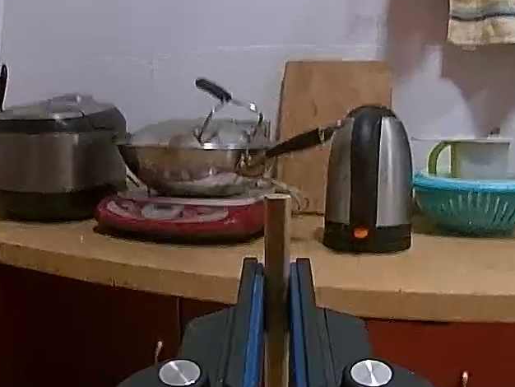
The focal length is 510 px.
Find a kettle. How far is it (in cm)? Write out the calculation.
Pixel: (369, 170)
Endpoints: (327, 178), (411, 180)
Size in pixels = √((411 − 327)² + (180 − 178)²) = 84 px
Physical size ≈ 13.6 cm
Distance = focal length × physical size ÷ size in pixels = 510 × 13.6 ÷ 84 = 82.6 cm
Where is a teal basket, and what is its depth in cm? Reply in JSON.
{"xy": [470, 207], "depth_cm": 86.1}
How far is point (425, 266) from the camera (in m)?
0.71
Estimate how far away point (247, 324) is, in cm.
9.6
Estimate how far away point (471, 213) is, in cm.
86.8
